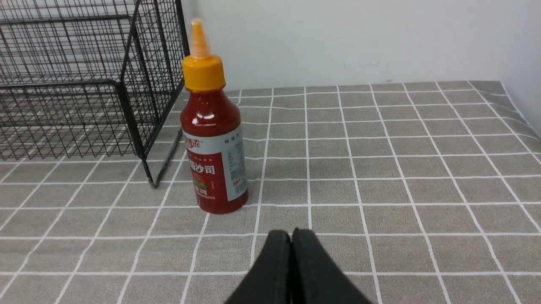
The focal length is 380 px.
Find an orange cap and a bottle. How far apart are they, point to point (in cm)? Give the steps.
Orange cap: at (201, 63), depth ≈ 29.5 cm
Bottle: at (211, 114), depth ≈ 31.2 cm
Difference across the image ≈ 3.7 cm
Depth difference = 31.2 - 29.5 = 1.7 cm
Total distance = √(difference across the image² + depth difference²) = √(3.7² + 1.7²) = 4.1 cm
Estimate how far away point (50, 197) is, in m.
0.402
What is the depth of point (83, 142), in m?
0.487
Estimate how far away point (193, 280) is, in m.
0.307
